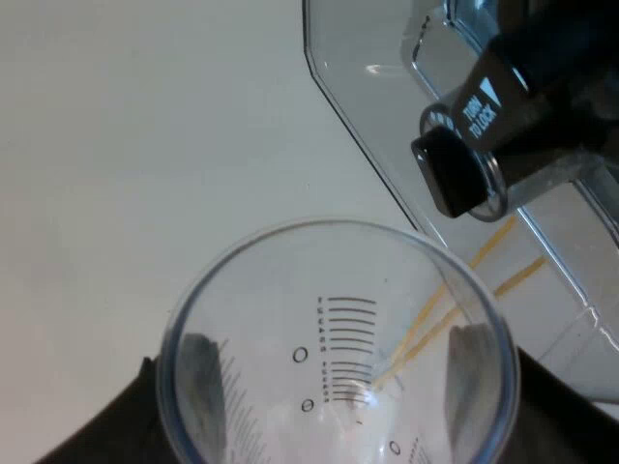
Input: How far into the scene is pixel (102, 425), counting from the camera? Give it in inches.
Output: 3 inches.
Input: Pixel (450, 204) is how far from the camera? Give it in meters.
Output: 0.15 meters.
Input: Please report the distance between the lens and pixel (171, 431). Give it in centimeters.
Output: 9 centimeters.
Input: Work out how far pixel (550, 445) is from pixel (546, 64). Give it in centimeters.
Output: 6 centimeters.
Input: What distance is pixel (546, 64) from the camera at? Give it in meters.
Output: 0.10 meters.
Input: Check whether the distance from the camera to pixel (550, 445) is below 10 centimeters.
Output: Yep.
